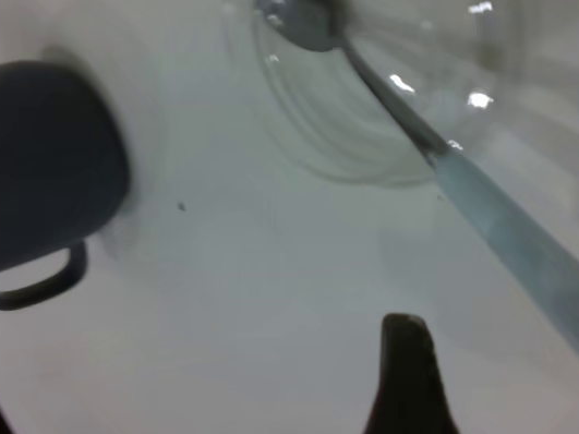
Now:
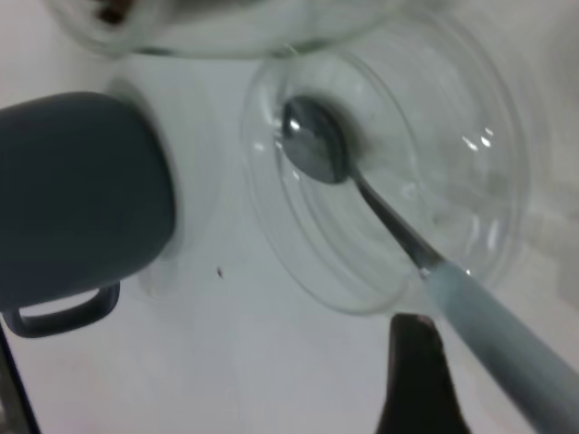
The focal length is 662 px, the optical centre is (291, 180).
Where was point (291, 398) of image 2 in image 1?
[265, 302]
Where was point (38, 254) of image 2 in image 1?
[5, 211]
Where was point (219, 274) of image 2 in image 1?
[182, 209]
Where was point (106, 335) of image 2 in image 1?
[80, 319]
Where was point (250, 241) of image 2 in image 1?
[203, 164]
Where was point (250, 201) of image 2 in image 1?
[196, 124]
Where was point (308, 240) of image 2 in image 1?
[254, 141]
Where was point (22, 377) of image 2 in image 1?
[0, 406]
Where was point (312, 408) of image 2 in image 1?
[285, 303]
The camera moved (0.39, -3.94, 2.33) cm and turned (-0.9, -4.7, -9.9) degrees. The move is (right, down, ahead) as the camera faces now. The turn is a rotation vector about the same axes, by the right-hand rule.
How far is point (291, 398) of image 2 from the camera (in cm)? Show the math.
In image 1: (265, 302)
Lens distortion: small
Corrected for the turn = (265, 302) rotated by (0.9, 4.7, 9.9) degrees = (299, 290)
Shift in y = 290 - 398 = -108 px
Pixels from centre = 290 - 180 = 110 px
Depth = (focal length * move down - pixels from centre * move ahead) / shift = (662 * (-3.94) - 110 * 2.33) / (-108) = (-2608.28 - 256.3) / (-108) = -2864.58 / (-108) = 26.5 cm
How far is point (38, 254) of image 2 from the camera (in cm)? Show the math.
In image 1: (5, 211)
Lens distortion: small
Corrected for the turn = (5, 211) rotated by (0.9, 4.7, 9.9) degrees = (67, 156)
Shift in y = 156 - 254 = -98 px
Pixels from centre = 156 - 180 = -24 px
Depth = (focal length * move down - pixels from centre * move ahead) / shift = (662 * (-3.94) - (-24) * 2.33) / (-98) = (-2608.28 - (-55.92)) / (-98) = -2552.36 / (-98) = 26.0 cm
